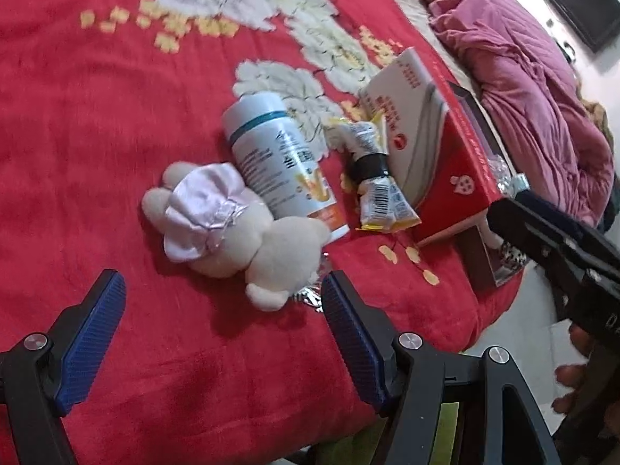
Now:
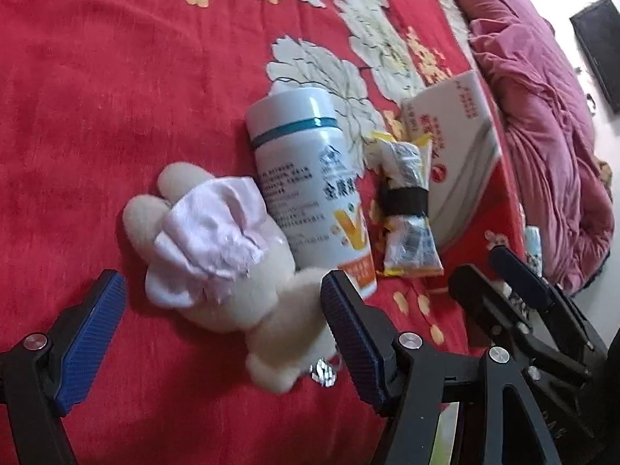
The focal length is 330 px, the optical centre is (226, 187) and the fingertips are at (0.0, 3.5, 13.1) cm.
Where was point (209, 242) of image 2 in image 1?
[203, 207]
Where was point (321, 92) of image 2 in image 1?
[273, 94]
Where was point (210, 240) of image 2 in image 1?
[204, 206]
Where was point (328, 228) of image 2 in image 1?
[293, 189]
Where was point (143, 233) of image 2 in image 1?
[157, 211]
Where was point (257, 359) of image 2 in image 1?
[254, 287]
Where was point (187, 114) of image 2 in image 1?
[177, 130]
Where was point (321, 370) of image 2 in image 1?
[312, 296]
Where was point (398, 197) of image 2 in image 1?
[362, 166]
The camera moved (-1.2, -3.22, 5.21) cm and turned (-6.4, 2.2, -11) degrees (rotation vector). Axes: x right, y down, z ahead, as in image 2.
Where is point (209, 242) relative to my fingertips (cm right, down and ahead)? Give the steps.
Same point in image 1: (203, 207)
Lens distortion: small
With the camera's turn undone = (203, 207) rotated by (6.4, -2.2, 11) degrees = (190, 164)
Shift in y = 164 - 242 = -78 px
Pixels from centre = 164 - 187 = -23 px
Depth = (focal length * move down - pixels from centre * move ahead) / shift = (330 * (-3.22) - (-23) * 5.21) / (-78) = (-1062.6 - (-119.83)) / (-78) = -942.77 / (-78) = 12.1 cm
Right of the camera = (x - centre x) * depth / focal length = (209 - 226) * 12.1 / 330 = -0.6 cm
Down from the camera = (y - centre y) * depth / focal length = (242 - 187) * 12.1 / 330 = 2.0 cm
Offset = (right, down, depth) - fingertips = (-0.6, 2.0, 12.1) - (0.0, 3.5, 13.1) = (-0.6, -1.5, -1.0) cm
Between the fingers? maybe
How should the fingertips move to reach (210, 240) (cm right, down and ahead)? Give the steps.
Same point in image 1: (204, 206)
Lens distortion: small
With the camera's turn undone = (204, 206) rotated by (6.4, -2.2, 11) degrees = (192, 164)
Shift in y = 164 - 240 = -76 px
Pixels from centre = 164 - 187 = -23 px
Depth = (focal length * move down - pixels from centre * move ahead) / shift = (330 * (-3.22) - (-23) * 5.21) / (-76) = (-1062.6 - (-119.83)) / (-76) = -942.77 / (-76) = 12.4 cm
Right of the camera = (x - centre x) * depth / focal length = (210 - 226) * 12.4 / 330 = -0.6 cm
Down from the camera = (y - centre y) * depth / focal length = (240 - 187) * 12.4 / 330 = 2.0 cm
Offset = (right, down, depth) - fingertips = (-0.6, 2.0, 12.4) - (0.0, 3.5, 13.1) = (-0.6, -1.5, -0.7) cm
Between the fingers? maybe
